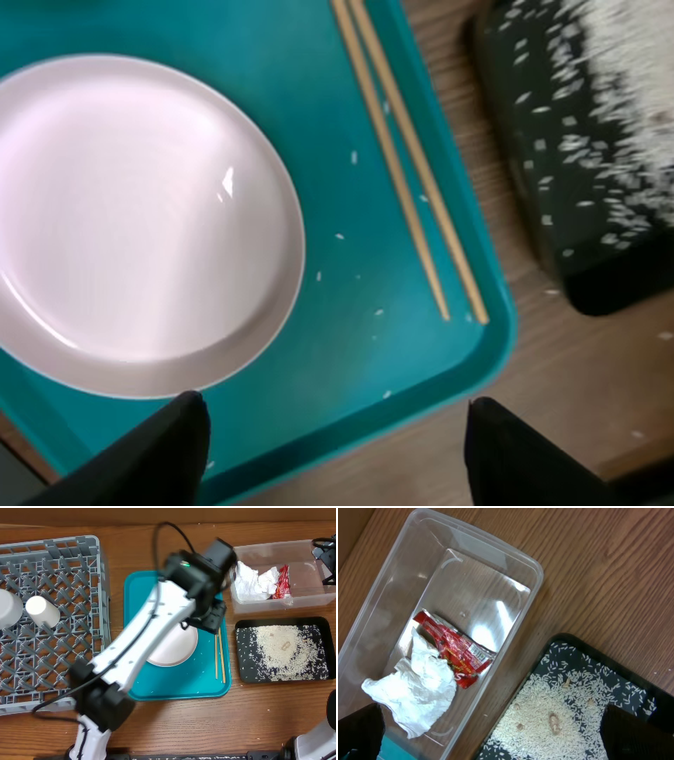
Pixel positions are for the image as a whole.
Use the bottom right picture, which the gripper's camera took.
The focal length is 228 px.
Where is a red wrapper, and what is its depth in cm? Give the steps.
Position in the image: (455, 648)
Edges: (416, 616), (481, 672)
Apparent size = √((481 − 416)² + (672 − 616)²) = 86 px
Real size ≈ 12.5 cm
Distance from the camera = focal length × real size ÷ apparent size = 228 × 12.5 ÷ 86 = 33.1 cm
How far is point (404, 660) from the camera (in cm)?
34.9
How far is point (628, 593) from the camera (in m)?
0.32
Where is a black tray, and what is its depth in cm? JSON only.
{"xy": [654, 697], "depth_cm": 30.8}
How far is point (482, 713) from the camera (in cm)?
35.1
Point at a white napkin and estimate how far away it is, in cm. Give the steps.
Position in the image: (420, 682)
Edges: (391, 710), (441, 659)
Apparent size = √((441 − 391)² + (710 − 659)²) = 71 px
Real size ≈ 11.0 cm
Distance from the camera = focal length × real size ÷ apparent size = 228 × 11.0 ÷ 71 = 35.3 cm
